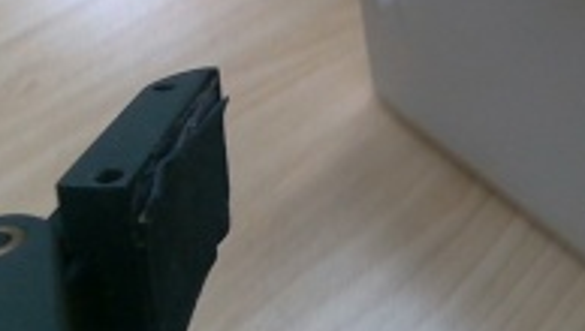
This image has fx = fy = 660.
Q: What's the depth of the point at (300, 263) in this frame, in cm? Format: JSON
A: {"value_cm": 23.2}
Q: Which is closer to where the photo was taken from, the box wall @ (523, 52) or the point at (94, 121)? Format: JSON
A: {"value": "box wall @ (523, 52)"}
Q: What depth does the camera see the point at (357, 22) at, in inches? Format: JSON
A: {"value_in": 11.8}
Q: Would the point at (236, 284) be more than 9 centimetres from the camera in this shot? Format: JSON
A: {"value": true}
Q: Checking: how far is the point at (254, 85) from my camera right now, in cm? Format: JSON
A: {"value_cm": 28.5}
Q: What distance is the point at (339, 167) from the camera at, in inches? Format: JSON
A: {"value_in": 10.0}
